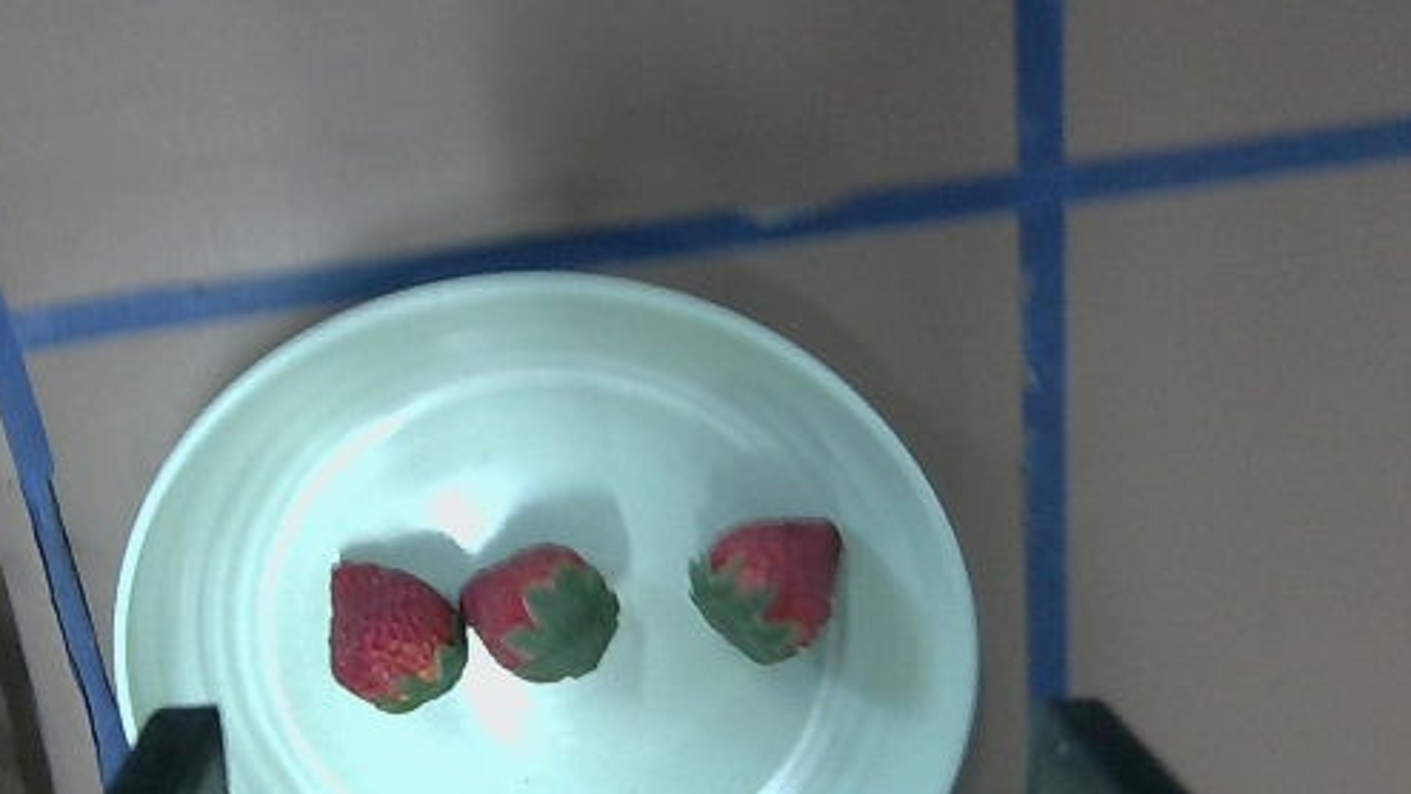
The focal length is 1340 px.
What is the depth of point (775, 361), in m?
0.28
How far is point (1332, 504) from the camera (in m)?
0.31
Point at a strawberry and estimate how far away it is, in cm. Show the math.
Location: (764, 584)
Edge pixels: (692, 591), (832, 591)
Size in pixels = 832 - 692 = 140 px
Real size ~ 3.1 cm
Depth = focal length * real size / size in pixels = 1340 * 3.1 / 140 = 29.7 cm
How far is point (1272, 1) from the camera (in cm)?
27.2
